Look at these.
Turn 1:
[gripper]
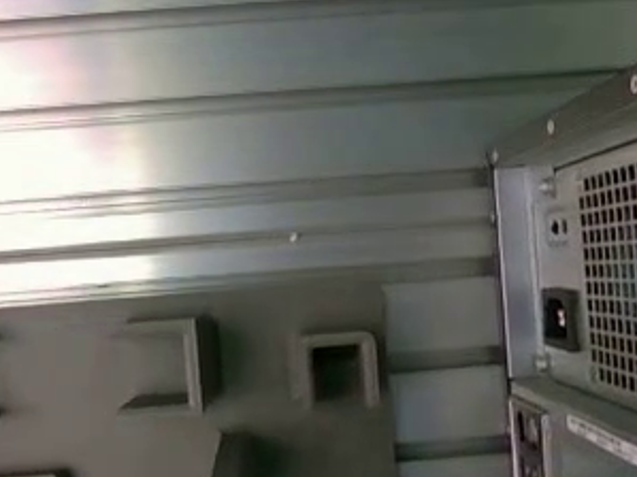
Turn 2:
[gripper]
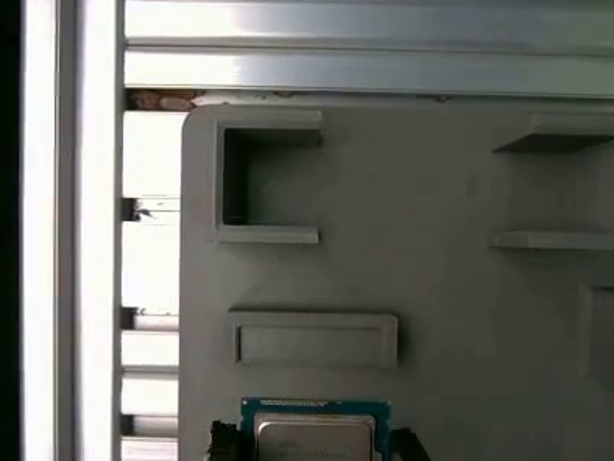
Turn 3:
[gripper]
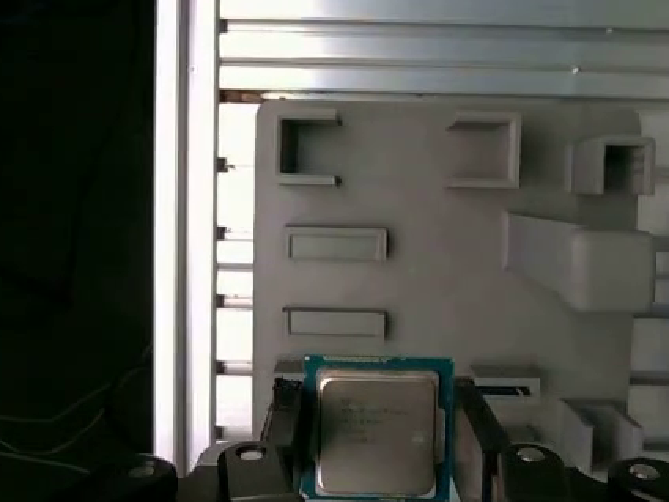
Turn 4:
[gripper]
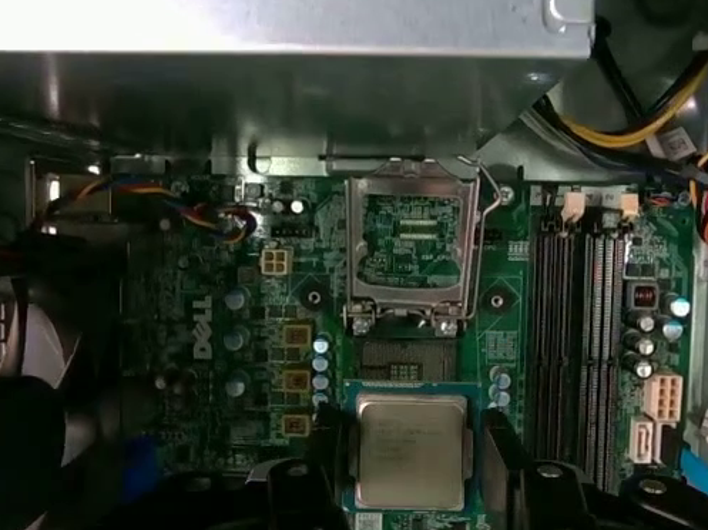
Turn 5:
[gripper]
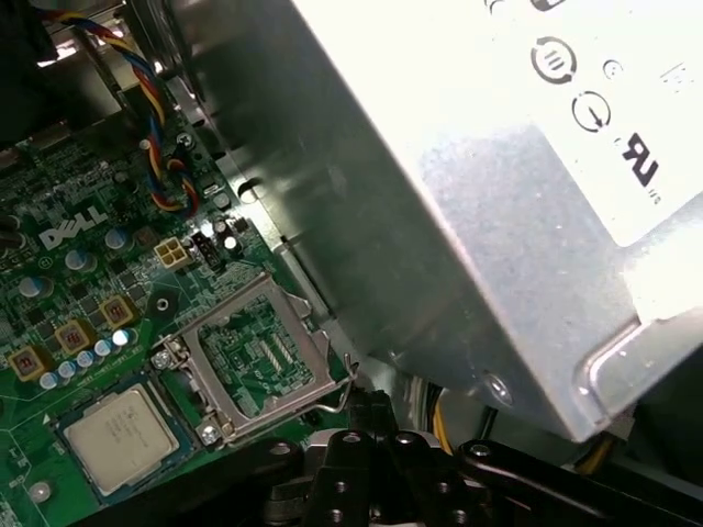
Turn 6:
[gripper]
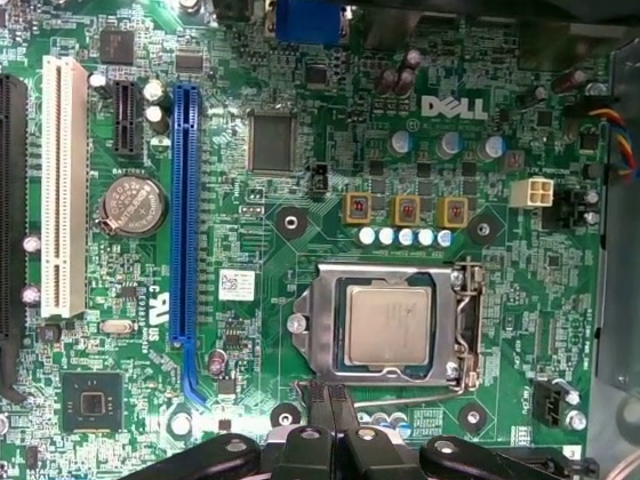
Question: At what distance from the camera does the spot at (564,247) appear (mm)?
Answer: 184

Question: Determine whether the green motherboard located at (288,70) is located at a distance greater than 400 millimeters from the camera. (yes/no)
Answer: No.

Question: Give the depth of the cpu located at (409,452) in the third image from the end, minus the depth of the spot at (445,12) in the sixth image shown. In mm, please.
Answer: 28

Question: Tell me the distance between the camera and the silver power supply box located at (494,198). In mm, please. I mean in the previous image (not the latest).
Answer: 53

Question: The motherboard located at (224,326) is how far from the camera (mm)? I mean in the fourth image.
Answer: 238

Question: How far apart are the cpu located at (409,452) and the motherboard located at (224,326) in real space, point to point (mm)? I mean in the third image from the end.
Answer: 111

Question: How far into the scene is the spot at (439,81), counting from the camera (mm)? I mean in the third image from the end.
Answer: 104

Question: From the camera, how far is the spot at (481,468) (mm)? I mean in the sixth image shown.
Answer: 97

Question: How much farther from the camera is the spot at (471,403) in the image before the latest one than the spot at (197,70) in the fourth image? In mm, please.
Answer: 107

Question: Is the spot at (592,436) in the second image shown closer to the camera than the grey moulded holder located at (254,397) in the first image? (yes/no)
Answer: Yes.

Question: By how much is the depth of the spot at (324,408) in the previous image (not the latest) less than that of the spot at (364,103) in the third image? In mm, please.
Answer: 163

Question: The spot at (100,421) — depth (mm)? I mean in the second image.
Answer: 223

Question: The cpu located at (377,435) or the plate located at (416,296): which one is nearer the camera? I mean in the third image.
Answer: cpu

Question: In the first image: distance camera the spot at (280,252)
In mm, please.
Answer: 372

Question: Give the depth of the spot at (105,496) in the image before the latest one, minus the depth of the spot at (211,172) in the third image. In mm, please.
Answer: -196

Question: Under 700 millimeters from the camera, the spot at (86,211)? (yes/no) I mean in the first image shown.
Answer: Yes.

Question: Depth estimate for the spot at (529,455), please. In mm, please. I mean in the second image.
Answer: 219

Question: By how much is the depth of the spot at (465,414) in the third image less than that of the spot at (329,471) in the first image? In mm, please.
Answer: 225

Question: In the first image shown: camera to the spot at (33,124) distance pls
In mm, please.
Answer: 369

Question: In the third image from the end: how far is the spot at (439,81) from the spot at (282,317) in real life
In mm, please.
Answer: 150

